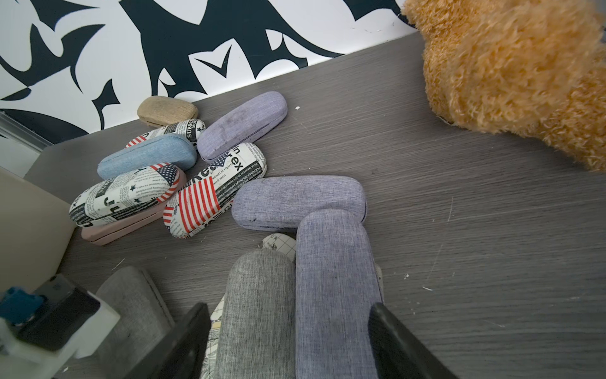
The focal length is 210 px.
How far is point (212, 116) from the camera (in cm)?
43.5
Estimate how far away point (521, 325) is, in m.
0.163
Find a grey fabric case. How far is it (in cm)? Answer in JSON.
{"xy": [253, 119], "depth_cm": 32.4}
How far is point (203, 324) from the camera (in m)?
0.087
